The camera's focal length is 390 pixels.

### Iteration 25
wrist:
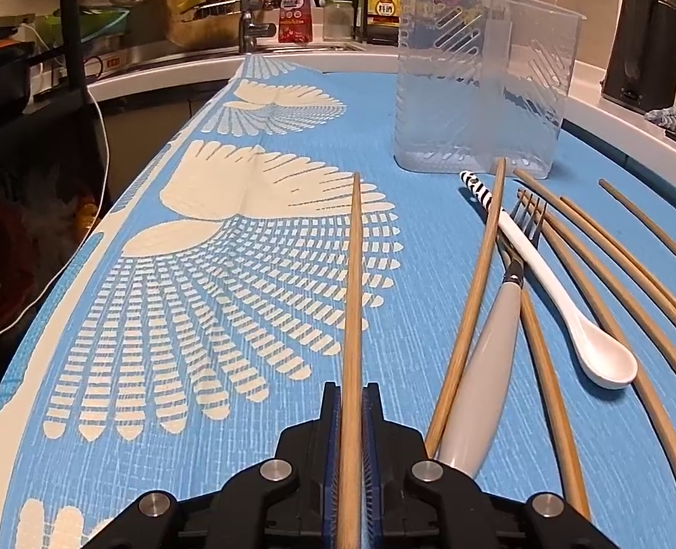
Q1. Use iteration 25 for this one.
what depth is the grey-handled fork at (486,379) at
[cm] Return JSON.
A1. {"value_cm": 12.7}

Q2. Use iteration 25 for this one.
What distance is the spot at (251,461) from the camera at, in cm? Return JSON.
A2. {"value_cm": 10.9}


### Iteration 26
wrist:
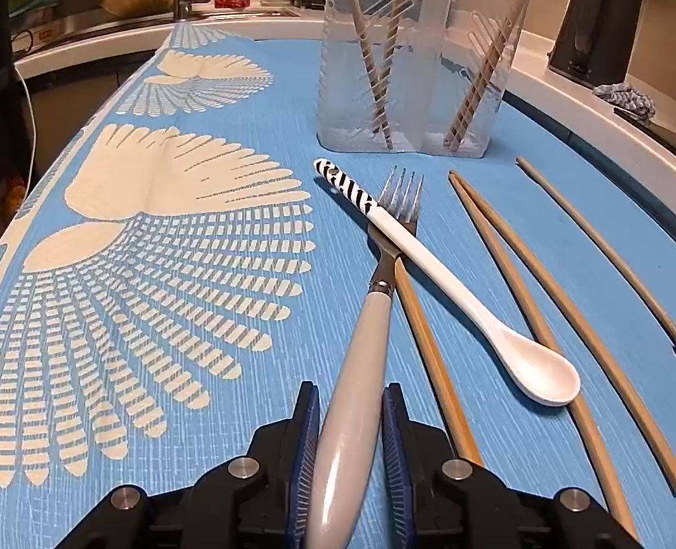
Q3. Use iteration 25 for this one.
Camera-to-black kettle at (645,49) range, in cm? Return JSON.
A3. {"value_cm": 43.1}


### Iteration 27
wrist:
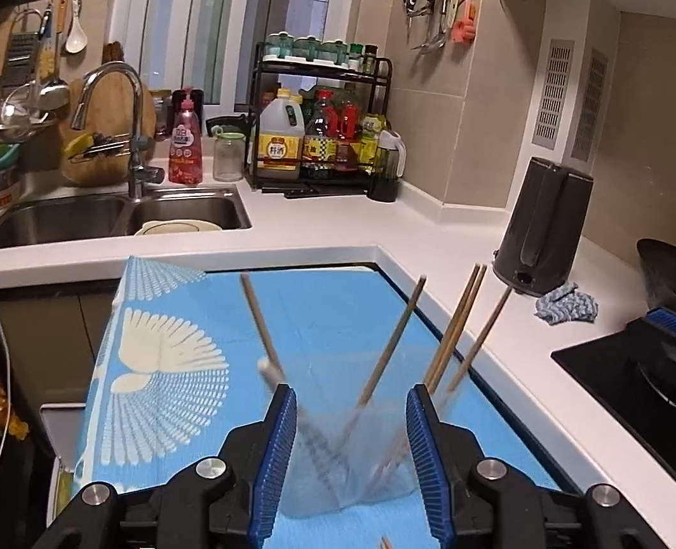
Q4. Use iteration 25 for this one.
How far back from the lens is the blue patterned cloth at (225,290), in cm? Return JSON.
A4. {"value_cm": 17.1}

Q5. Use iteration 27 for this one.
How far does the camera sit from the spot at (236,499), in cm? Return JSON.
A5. {"value_cm": 6.9}


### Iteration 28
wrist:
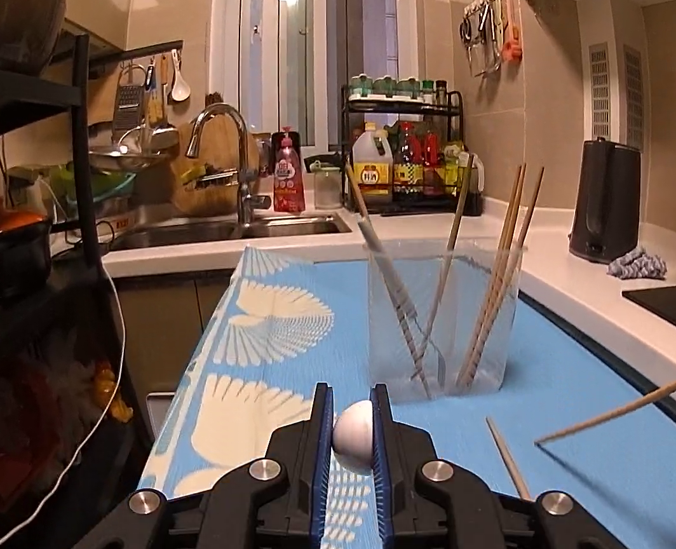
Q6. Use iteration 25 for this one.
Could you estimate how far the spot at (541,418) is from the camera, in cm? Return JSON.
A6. {"value_cm": 12.1}


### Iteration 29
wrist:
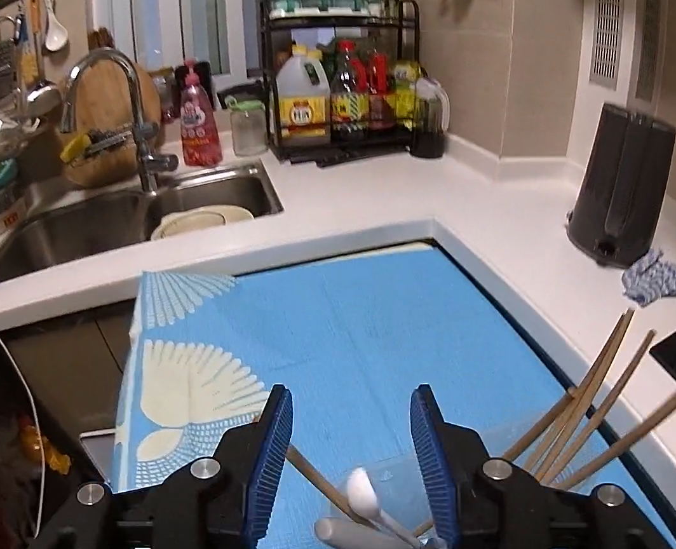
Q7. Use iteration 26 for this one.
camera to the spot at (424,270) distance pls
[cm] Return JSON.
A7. {"value_cm": 17.5}

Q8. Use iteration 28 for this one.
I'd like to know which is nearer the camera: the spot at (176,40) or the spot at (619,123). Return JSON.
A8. {"value": "spot at (619,123)"}

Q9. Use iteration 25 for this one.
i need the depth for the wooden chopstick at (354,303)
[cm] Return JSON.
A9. {"value_cm": 16.8}

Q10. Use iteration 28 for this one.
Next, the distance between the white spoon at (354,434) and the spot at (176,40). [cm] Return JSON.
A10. {"value_cm": 146.7}

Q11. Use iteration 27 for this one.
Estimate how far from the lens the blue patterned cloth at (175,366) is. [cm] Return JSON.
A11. {"value_cm": 46.1}

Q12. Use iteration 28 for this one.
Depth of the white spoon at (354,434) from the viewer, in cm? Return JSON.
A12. {"value_cm": 11.3}

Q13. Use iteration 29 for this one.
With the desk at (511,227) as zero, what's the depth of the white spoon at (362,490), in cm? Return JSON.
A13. {"value_cm": -46.9}

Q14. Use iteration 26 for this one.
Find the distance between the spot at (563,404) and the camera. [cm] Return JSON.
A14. {"value_cm": 12.2}

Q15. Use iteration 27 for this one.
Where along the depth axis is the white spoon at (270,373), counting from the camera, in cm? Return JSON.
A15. {"value_cm": 24.4}

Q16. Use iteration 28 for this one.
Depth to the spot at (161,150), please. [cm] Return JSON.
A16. {"value_cm": 117.0}

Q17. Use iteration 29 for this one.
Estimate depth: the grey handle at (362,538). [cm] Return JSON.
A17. {"value_cm": 14.1}

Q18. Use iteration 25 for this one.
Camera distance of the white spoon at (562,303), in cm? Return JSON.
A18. {"value_cm": 16.0}

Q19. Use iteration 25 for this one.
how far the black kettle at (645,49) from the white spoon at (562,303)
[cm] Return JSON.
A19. {"value_cm": 64.8}

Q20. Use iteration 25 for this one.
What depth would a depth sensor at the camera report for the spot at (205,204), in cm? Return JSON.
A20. {"value_cm": 23.0}

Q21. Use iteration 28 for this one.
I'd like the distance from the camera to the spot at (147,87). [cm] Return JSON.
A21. {"value_cm": 114.9}

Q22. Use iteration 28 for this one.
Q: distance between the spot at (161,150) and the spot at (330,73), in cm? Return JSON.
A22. {"value_cm": 67.0}

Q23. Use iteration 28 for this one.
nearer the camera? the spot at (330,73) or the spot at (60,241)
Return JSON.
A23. {"value": "spot at (60,241)"}

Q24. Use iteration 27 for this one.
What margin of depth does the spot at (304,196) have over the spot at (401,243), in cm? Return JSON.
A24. {"value_cm": 22.2}

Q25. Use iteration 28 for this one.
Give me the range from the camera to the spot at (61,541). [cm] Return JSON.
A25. {"value_cm": 41.1}

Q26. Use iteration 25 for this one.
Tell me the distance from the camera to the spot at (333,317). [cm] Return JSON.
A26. {"value_cm": 16.4}

